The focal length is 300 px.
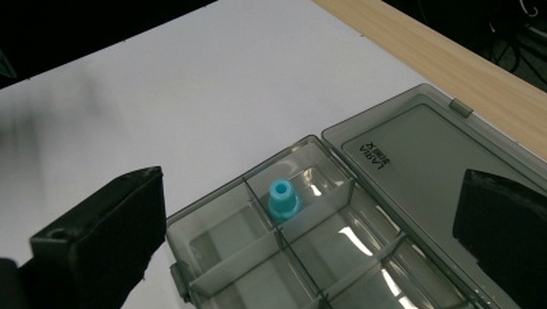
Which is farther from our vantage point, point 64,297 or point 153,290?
point 153,290

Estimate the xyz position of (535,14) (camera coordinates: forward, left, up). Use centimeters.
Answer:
(108.2, -97.7, 52.4)

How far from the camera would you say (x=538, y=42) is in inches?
43.68

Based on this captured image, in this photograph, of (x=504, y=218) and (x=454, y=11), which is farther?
(x=454, y=11)

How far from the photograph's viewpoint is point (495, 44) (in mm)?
1137

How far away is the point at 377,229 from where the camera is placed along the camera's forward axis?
222 millimetres

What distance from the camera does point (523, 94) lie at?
29.9cm

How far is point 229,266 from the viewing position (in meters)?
0.192

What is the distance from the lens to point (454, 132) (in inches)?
10.06

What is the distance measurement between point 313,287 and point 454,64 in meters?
0.293

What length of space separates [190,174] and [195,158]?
0.059 ft

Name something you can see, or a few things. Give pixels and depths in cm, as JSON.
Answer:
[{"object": "small blue cap", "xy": [283, 199], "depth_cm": 20.8}, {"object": "box", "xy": [263, 262], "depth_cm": 22.1}]

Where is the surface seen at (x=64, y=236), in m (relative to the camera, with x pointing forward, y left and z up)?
(0.056, 0.039, -0.015)

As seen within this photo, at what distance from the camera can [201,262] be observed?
227 mm

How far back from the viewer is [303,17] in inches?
15.39

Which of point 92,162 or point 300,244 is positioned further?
point 92,162

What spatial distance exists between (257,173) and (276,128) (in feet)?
0.265

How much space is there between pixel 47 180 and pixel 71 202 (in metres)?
0.045
